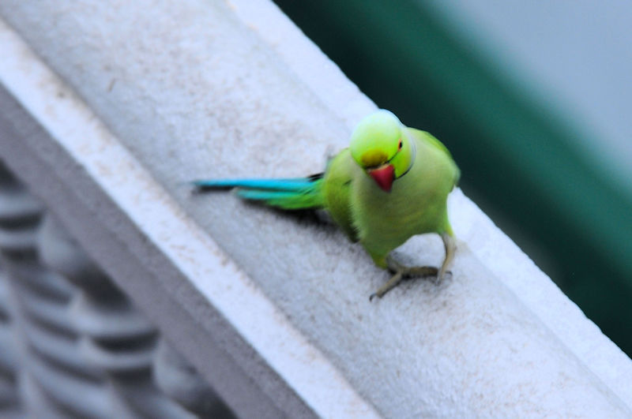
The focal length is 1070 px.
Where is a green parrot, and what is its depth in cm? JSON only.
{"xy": [373, 192], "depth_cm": 85.4}
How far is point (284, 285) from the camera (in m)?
0.765
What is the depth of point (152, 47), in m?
0.801
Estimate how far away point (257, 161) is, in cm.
79.8
